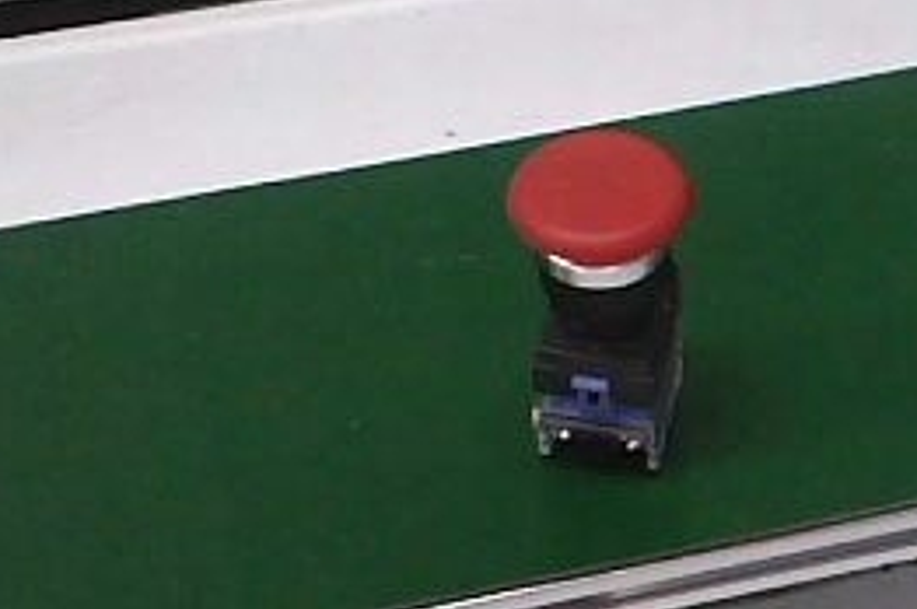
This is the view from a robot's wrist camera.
Side to side, the width of the red button is about 37 mm.
